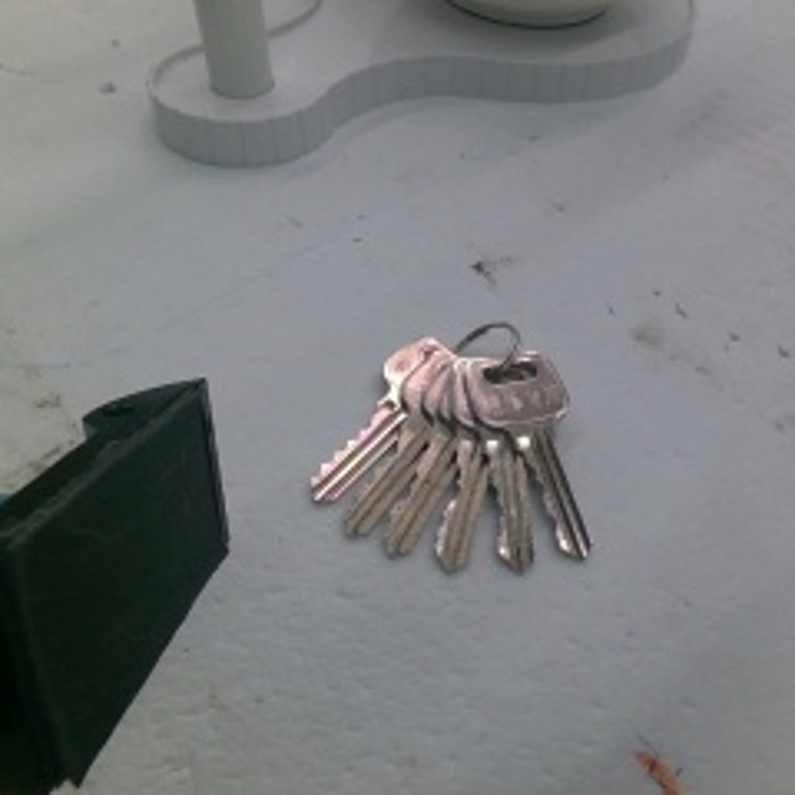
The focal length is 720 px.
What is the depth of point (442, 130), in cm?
25.4
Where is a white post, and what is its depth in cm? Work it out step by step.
Position in the image: (246, 74)
Opposite edges: (205, 52), (268, 43)
Apparent size = sqrt((268 - 205)^2 + (52 - 43)^2) = 64 px
True size: about 1.9 cm
Depth = focal length * true size / apparent size = 720 * 1.9 / 64 = 21.4 cm
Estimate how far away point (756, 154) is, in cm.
26.9
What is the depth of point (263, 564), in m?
0.143
